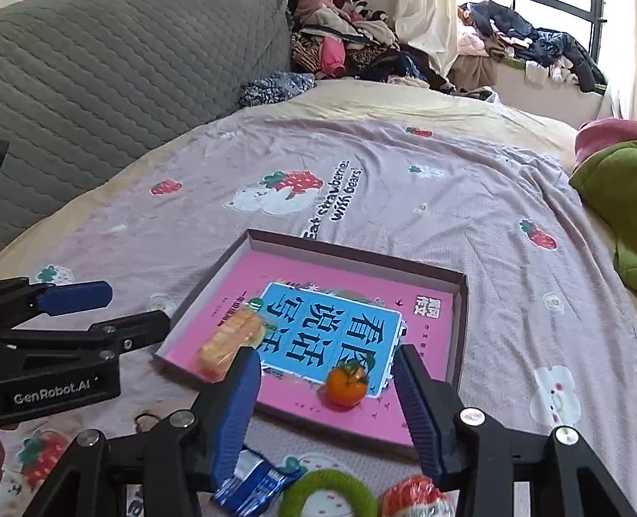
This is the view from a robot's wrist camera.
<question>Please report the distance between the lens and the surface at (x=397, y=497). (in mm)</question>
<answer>192</answer>
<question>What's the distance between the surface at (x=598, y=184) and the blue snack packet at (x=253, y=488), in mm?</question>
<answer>771</answer>
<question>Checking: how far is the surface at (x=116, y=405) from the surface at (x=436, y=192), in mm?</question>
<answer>585</answer>
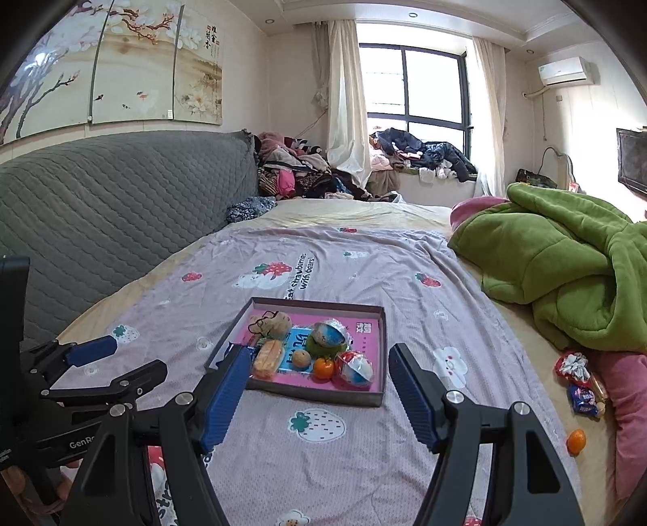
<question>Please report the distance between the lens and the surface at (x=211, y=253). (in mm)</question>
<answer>862</answer>
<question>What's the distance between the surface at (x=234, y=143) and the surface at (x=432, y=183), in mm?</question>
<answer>2172</answer>
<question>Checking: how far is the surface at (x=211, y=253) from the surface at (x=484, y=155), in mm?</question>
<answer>3027</answer>
